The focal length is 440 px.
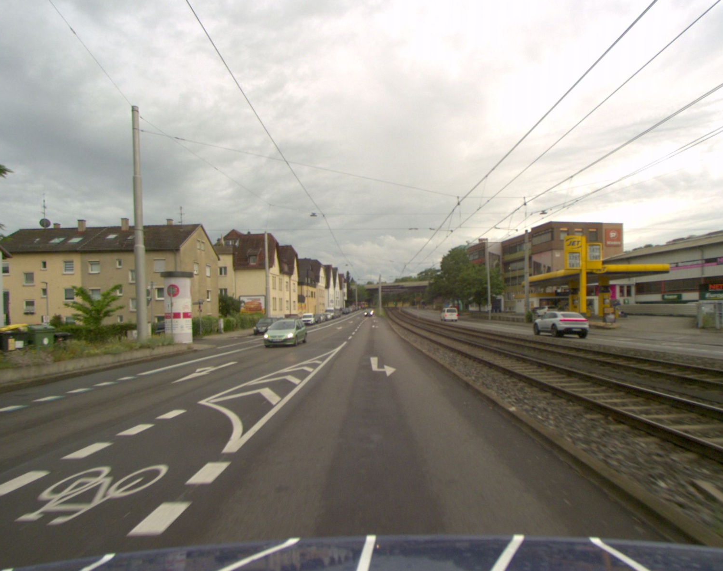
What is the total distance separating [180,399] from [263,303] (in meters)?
54.8

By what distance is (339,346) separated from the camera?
23334mm

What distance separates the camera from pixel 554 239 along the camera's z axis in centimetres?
7643

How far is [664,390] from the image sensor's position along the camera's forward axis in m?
9.22

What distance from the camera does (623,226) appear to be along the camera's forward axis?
7848 centimetres

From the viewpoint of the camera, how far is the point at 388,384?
10.3 m

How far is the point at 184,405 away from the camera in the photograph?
28.6ft

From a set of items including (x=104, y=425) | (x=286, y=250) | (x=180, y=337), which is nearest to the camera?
(x=104, y=425)

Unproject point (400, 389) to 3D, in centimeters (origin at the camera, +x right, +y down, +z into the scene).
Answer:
(88, 235, 960)

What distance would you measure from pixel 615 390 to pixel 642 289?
2800 inches

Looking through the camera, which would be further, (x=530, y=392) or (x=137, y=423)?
(x=530, y=392)

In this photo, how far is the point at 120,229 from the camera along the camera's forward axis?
4653cm

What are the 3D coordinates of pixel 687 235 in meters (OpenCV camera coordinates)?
(51.36, -7.62, 68.19)

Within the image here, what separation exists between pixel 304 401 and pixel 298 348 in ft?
48.2

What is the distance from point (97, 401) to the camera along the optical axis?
31.5 ft

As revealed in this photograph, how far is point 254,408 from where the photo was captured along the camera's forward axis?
814cm

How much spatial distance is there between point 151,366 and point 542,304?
203 feet

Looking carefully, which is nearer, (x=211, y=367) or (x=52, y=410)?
(x=52, y=410)

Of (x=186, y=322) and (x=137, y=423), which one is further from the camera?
(x=186, y=322)

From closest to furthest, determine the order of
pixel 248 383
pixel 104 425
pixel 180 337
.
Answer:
pixel 104 425 < pixel 248 383 < pixel 180 337

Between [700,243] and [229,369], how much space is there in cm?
6743

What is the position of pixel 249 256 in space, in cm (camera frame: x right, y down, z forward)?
(-1624, -407, 6450)

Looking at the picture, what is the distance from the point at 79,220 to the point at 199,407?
154ft
